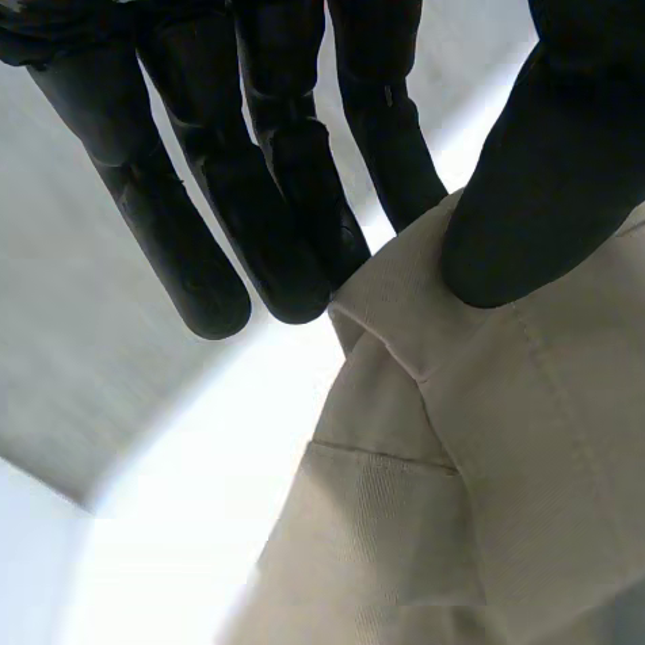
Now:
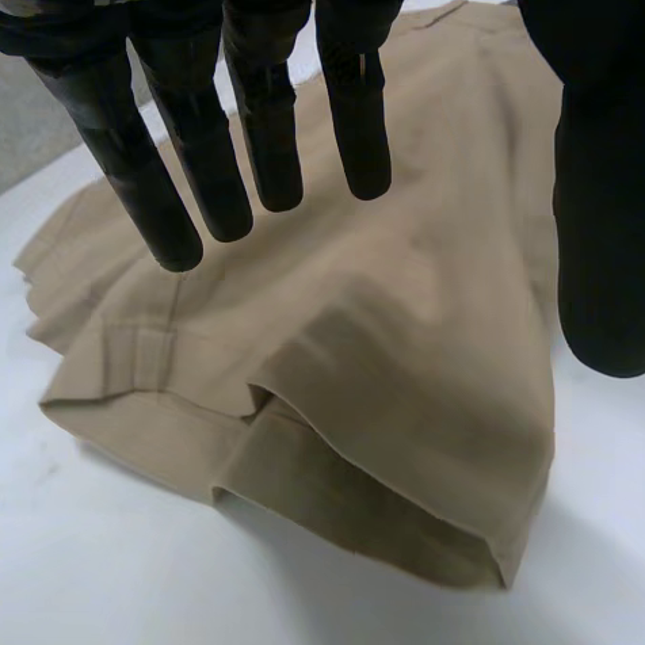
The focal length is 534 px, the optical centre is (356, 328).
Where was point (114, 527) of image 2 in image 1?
out of view
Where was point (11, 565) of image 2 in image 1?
out of view
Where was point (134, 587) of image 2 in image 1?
out of view
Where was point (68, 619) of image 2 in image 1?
out of view
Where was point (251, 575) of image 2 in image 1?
out of view
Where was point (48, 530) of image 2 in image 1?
out of view
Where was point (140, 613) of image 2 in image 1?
out of view
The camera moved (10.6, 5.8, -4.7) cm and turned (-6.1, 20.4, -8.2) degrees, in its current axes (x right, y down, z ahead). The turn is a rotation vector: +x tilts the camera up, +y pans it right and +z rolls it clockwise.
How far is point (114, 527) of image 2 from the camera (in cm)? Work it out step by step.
Match in image 1: out of view, so can't triangulate
Estimated depth ≈ 23.8 cm
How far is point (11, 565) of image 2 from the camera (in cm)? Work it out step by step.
Match in image 1: out of view, so can't triangulate
Estimated depth ≈ 24.4 cm
